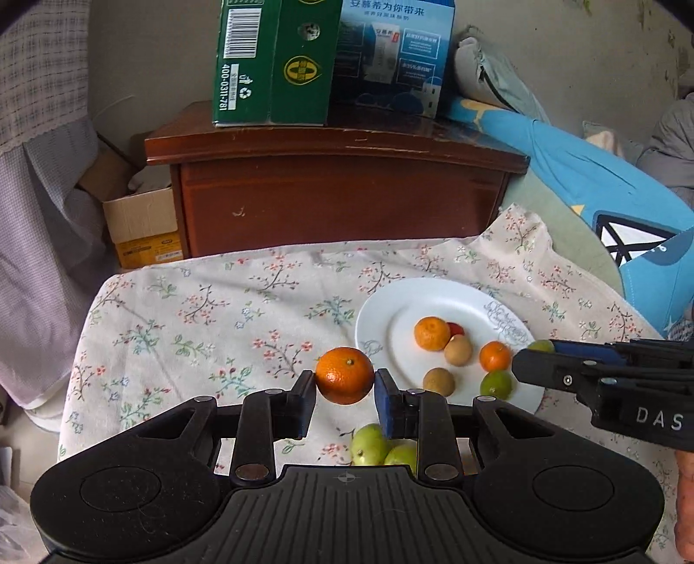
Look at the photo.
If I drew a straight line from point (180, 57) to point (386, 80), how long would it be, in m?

Roughly 0.44m in a straight line.

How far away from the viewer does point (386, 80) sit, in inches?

19in.

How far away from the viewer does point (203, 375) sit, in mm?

About 257mm.

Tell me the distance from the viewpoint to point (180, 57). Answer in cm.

Maybe 47cm.

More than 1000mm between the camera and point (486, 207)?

No.

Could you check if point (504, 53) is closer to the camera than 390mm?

No.

